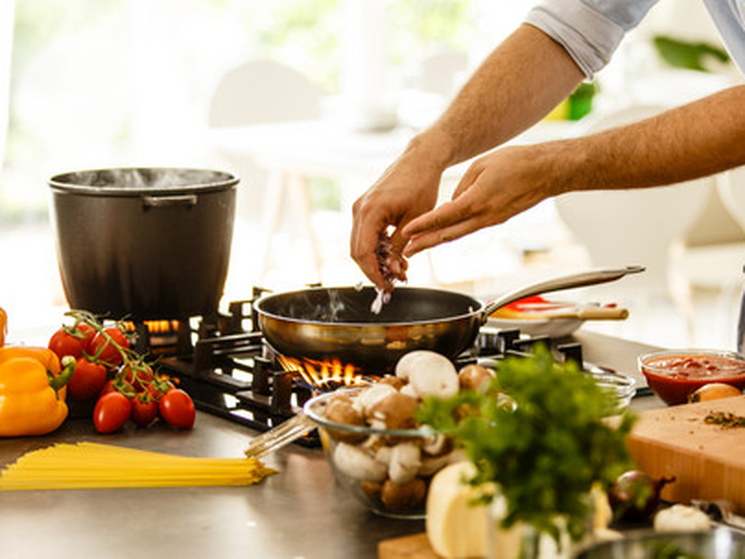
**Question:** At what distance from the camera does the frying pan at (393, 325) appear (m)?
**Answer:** About 2.376 m

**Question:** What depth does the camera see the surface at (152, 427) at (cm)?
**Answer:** About 243.2 cm

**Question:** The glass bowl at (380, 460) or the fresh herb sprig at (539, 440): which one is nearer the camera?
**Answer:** The fresh herb sprig

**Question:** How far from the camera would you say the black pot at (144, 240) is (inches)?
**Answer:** About 107.7 in

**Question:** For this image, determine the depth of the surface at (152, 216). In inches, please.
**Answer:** About 107.5 in

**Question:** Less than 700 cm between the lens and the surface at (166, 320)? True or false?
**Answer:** True

